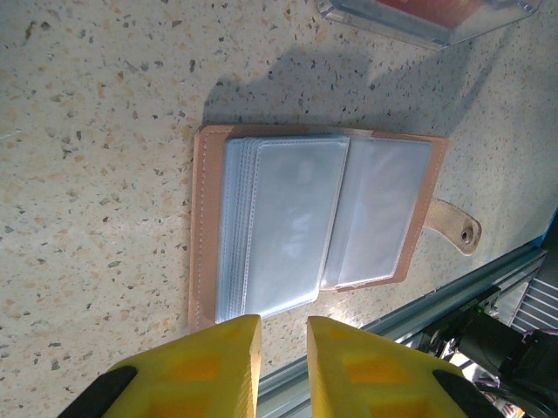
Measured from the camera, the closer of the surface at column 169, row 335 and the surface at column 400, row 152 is the surface at column 169, row 335.
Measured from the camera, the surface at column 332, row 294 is 241 mm away.
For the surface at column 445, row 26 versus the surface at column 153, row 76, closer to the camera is the surface at column 153, row 76.
